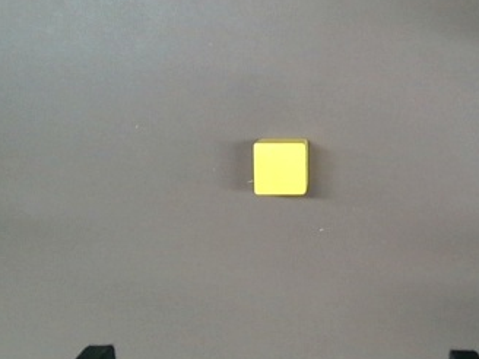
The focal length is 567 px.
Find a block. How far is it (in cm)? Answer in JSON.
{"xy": [282, 168], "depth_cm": 53.6}
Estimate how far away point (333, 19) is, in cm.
56.7
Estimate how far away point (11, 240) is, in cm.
60.3
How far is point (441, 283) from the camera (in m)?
0.60
